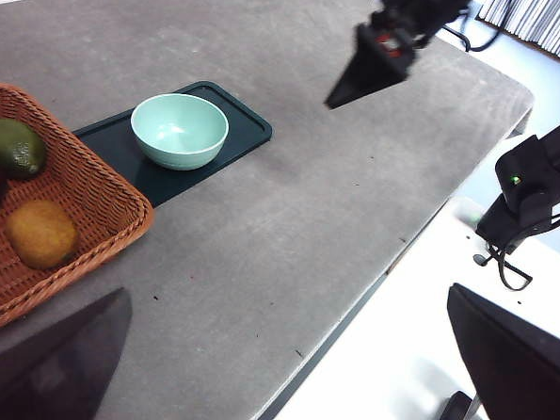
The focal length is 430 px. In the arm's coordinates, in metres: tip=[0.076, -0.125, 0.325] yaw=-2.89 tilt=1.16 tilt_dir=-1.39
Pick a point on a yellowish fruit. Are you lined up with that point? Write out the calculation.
Yellowish fruit: at (42, 234)
Spot straight below the gripper: below the image
Gap right in the image ~ -0.201 m
Gap up in the image ~ 0.197 m
Image right, in the arm's axes = (cos(yaw), sin(yaw)) = (cos(-2.89), sin(-2.89)) = (-0.969, -0.249)
Image up, in the arm's axes = (-sin(yaw), cos(yaw)) = (0.249, -0.969)
Move = gap right * image right + gap up * image up = -0.201 * (-0.969, -0.249) + 0.197 * (0.249, -0.969) = (0.244, -0.141) m
Target = tip + move = (0.076, -0.125) + (0.244, -0.141) = (0.320, -0.266) m
Length of the move = sqrt(0.244**2 + (-0.141)**2) = 0.282 m
Lined up (within 0.02 m)? 0.282 >= 0.02, so no
